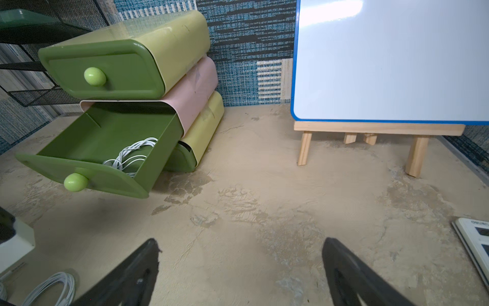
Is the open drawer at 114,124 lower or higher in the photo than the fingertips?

higher

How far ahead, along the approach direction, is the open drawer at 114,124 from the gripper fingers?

~284 mm

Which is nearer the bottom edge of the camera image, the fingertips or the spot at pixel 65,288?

the spot at pixel 65,288

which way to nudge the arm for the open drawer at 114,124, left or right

left

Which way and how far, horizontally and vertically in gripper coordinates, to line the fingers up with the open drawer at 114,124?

left by 273 mm, then down by 27 mm

